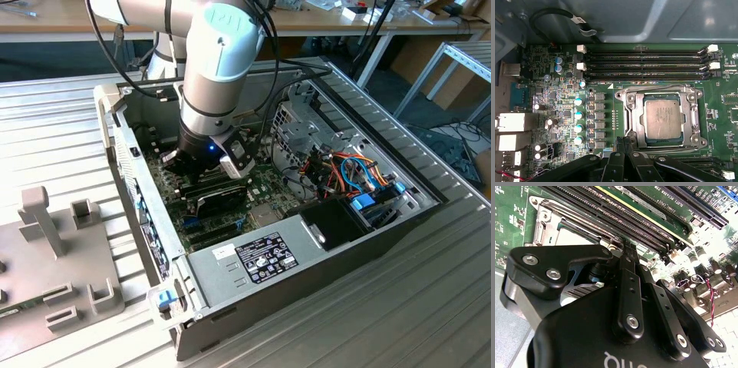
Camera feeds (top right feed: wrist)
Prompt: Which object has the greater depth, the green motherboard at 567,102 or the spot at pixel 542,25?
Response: It's the green motherboard at 567,102.

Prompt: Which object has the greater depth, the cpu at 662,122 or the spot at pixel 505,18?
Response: It's the cpu at 662,122.

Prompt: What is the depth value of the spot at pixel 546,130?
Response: About 16.8 cm from the camera.

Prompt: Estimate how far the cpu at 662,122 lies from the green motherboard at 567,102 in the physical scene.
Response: It's about 11.0 cm.

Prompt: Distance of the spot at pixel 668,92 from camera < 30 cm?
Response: yes

